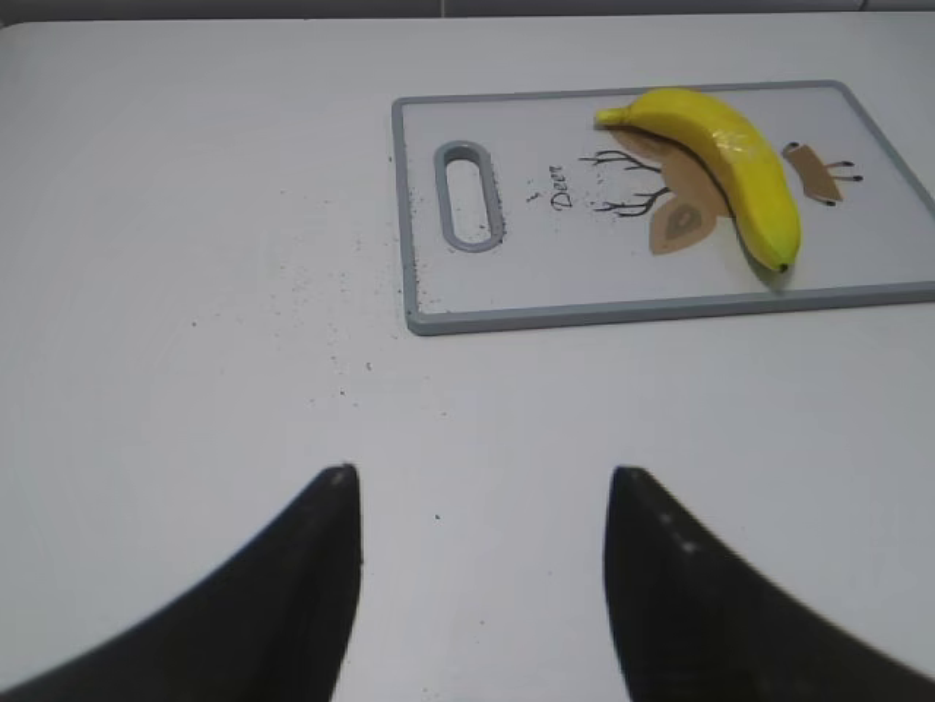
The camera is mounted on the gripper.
**Question:** How far is the banana at [723, 146] displaced sideways from the gripper fingers?
**Answer:** right: 160 mm

**Question:** How far does the arm still need to advance before the fingertips are even with the banana at [723, 146]?
**Answer:** 380 mm

**Question:** Homework: given the wrist camera view, must the robot's hand move up or down to point directly at the banana at [723, 146]?
**Answer:** up

